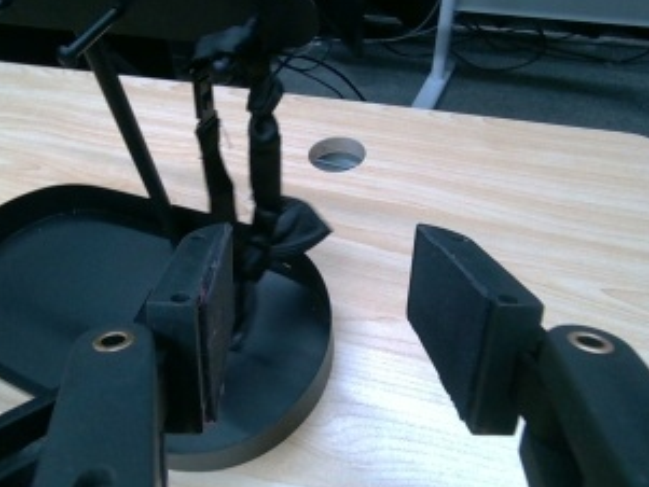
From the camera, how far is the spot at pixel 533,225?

34.4 centimeters

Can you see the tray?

yes

